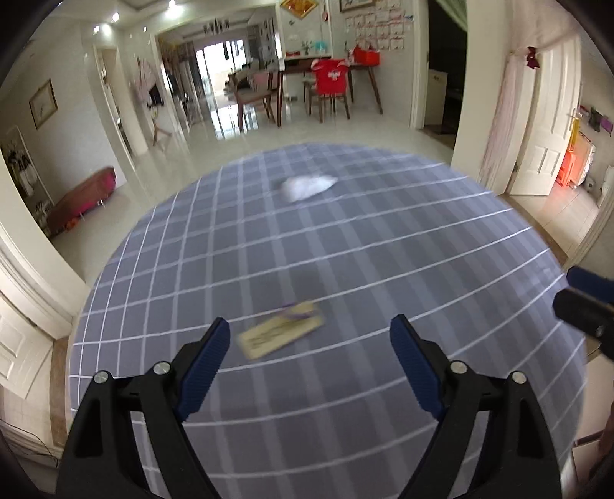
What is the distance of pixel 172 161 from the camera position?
2257 millimetres

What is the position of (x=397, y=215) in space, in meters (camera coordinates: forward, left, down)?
(0.230, -0.091, -0.042)

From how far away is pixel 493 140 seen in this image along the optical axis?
3.524ft

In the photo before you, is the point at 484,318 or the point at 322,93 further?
the point at 322,93

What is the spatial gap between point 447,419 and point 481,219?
254mm

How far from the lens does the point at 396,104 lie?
7.571ft

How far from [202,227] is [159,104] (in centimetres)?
409.3

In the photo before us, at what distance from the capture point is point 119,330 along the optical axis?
168mm

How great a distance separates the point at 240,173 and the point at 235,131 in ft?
9.269

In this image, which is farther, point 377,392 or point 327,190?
point 327,190

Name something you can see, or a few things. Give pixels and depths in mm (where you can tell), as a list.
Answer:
- dark wooden dining table (299,66)
- round table (383,441): 103 mm
- crumpled white scrap (307,186): 262 mm

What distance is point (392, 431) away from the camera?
0.107 meters

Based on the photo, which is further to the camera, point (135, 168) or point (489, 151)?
point (135, 168)

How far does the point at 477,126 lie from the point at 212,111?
13.860ft

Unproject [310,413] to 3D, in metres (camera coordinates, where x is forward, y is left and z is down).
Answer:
(0.121, -0.001, 0.096)

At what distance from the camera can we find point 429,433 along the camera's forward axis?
100 mm

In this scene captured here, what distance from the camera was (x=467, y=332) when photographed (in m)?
0.143

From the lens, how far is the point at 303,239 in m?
0.218
